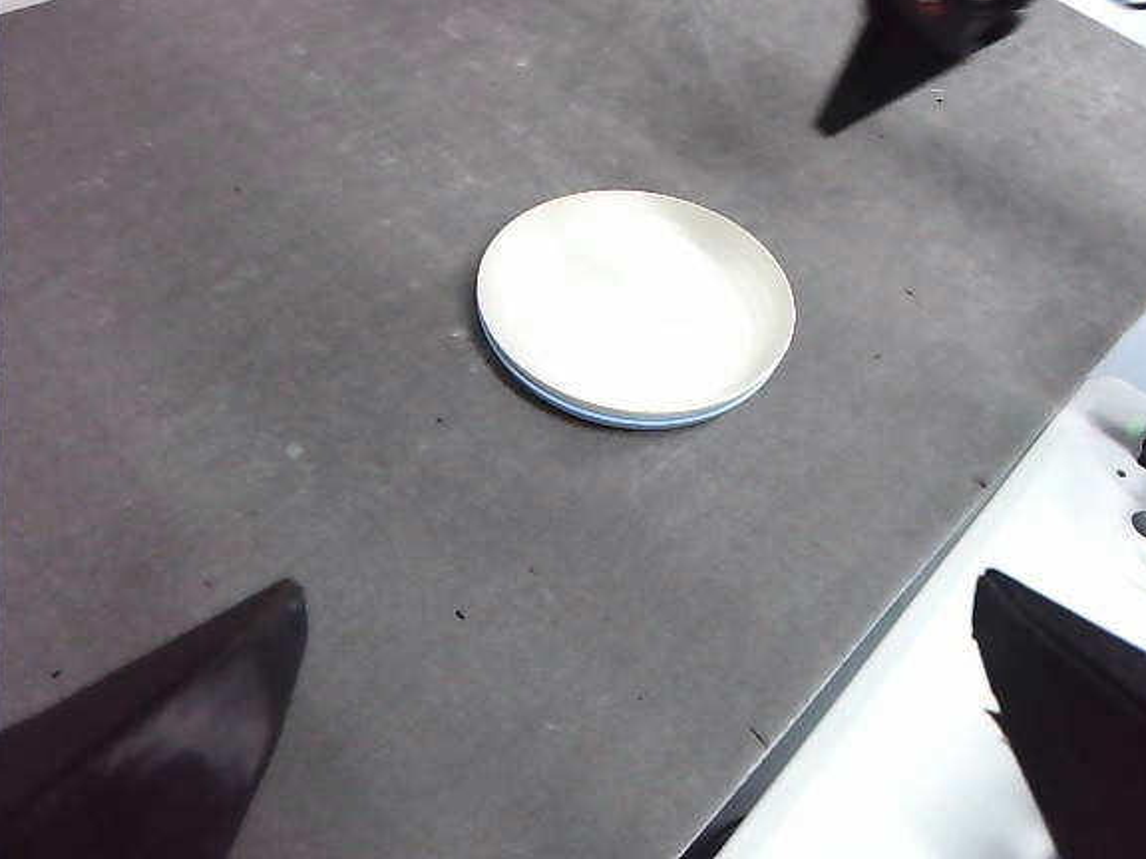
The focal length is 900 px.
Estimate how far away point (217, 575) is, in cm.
45.4
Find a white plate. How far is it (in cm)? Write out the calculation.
Position in the image: (635, 303)
Edges: (478, 305), (792, 305)
Apparent span = 792 - 478 = 314 px
Physical span: about 20.6 cm
Distance = focal length * physical span / apparent span = 900 * 20.6 / 314 = 59.0 cm
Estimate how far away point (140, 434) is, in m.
0.496
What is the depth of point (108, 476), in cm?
47.8
